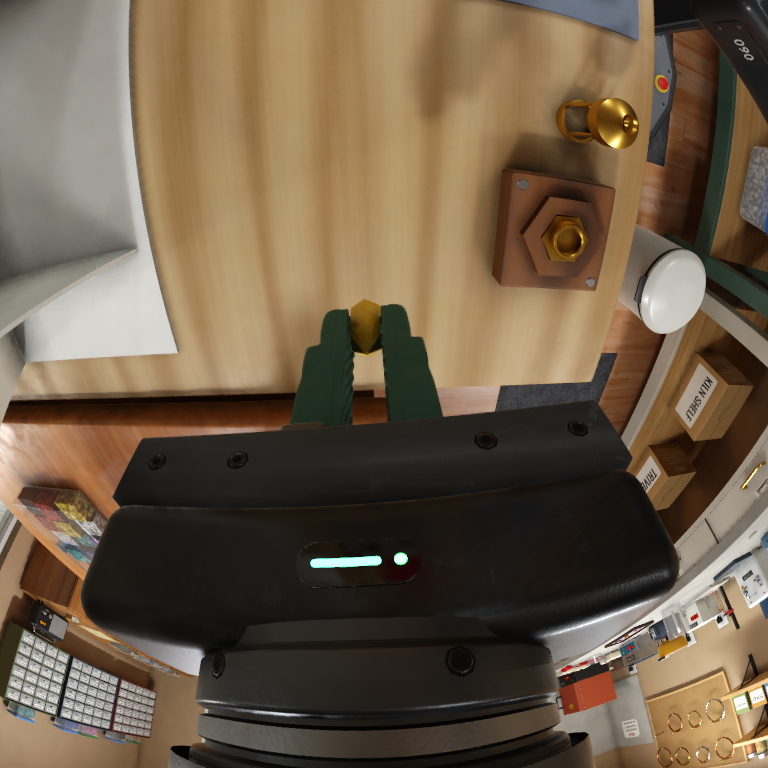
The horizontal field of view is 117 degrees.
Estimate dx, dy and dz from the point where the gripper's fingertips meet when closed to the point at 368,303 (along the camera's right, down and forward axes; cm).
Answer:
(0.1, -1.1, 0.2)

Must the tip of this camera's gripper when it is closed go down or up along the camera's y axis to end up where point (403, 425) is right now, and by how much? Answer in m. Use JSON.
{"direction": "down", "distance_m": 0.033}

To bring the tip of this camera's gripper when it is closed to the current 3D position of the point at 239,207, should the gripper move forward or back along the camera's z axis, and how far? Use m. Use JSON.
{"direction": "forward", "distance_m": 0.038}

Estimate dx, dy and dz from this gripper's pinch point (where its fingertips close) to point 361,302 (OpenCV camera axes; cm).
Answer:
(-0.2, -1.2, 0.3)

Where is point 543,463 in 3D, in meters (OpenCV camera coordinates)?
(0.030, 0.015, 0.066)

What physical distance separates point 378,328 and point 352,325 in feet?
0.038

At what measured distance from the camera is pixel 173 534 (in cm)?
5.7

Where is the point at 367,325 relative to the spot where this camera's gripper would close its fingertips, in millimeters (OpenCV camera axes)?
(1, 2, -16)

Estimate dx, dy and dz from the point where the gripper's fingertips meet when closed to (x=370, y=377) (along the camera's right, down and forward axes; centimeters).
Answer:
(-0.3, 2.0, 12.0)

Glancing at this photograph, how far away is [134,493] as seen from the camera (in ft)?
0.215

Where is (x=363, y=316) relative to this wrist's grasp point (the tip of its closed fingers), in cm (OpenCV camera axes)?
(-0.1, -0.3, -1.0)

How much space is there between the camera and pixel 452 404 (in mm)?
1438

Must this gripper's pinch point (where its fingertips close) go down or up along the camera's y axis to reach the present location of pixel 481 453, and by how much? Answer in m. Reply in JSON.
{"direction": "down", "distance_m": 0.038}

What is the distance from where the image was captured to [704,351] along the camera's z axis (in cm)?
105.4

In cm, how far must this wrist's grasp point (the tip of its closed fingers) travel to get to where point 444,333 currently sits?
11.2

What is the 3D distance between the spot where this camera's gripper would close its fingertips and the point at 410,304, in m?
0.093

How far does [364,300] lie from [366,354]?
33 mm

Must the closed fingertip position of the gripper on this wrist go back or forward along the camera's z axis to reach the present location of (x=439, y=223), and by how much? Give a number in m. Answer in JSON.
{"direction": "forward", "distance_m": 0.052}

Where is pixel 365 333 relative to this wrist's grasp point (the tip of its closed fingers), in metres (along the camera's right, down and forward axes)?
(0.000, 0.005, -0.017)
